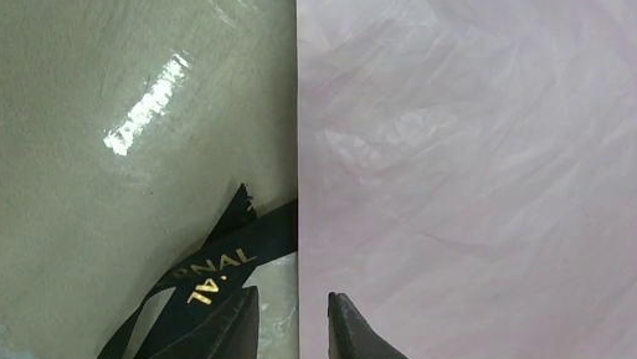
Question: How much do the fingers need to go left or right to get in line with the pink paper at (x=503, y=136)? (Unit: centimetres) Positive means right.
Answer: 8.2

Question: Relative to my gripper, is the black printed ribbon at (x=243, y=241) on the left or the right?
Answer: left

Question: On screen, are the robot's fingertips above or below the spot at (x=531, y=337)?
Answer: above

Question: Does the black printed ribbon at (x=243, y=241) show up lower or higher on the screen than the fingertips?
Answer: higher

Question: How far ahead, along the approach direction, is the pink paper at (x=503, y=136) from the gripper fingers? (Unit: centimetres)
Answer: 7.1

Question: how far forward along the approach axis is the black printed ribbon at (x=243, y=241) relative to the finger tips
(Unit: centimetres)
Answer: 4.6

